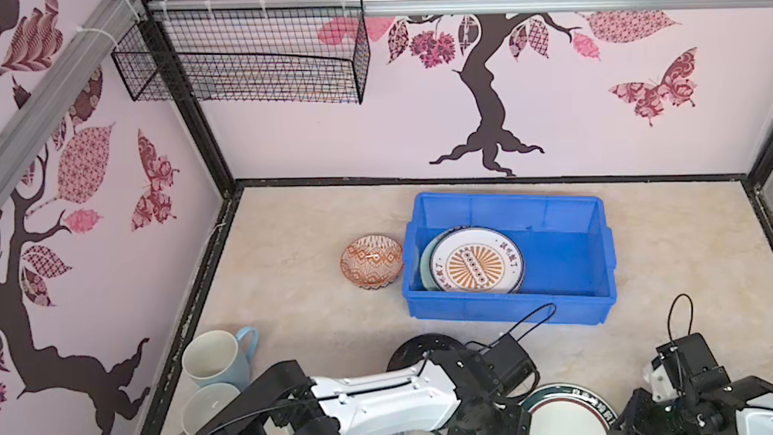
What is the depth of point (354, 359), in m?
0.930
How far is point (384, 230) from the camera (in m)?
1.145
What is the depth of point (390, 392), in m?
0.548
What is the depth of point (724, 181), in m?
1.259
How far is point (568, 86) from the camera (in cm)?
111.3
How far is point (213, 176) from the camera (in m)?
1.208
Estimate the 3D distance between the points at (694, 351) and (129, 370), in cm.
88.9
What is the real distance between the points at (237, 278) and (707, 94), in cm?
100.6
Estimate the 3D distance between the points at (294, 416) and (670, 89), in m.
0.959
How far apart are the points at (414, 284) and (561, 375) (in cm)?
30.4
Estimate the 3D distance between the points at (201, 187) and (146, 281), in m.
0.266
